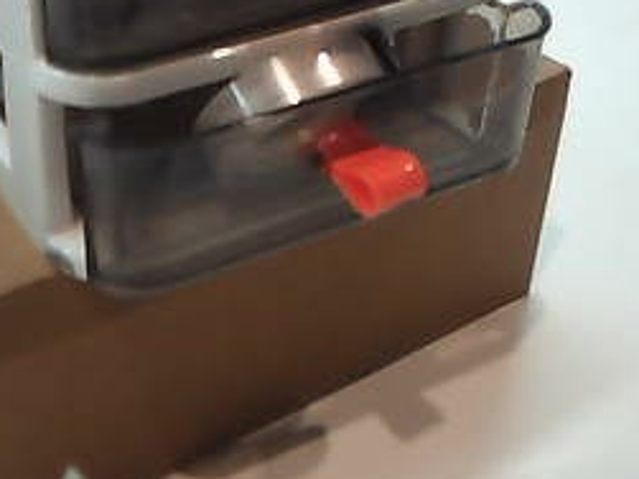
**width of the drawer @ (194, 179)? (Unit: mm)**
46 millimetres

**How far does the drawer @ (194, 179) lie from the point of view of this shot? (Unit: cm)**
26 centimetres

